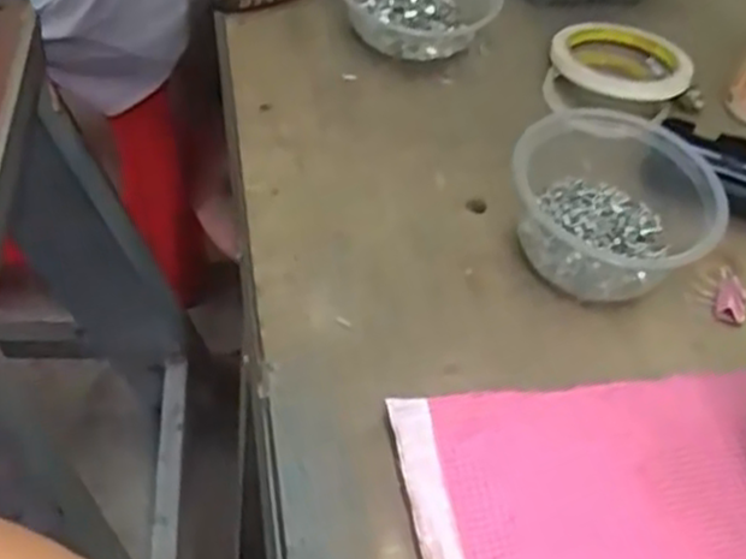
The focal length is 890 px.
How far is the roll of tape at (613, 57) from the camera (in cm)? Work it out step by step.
Endpoints: (549, 47), (692, 79)
Physical size ≈ 10.5 cm
Apparent size = √((692 - 549)² + (79 - 47)²) = 147 px
Depth = focal length × physical size / apparent size = 890 × 10.5 / 147 = 63.6 cm
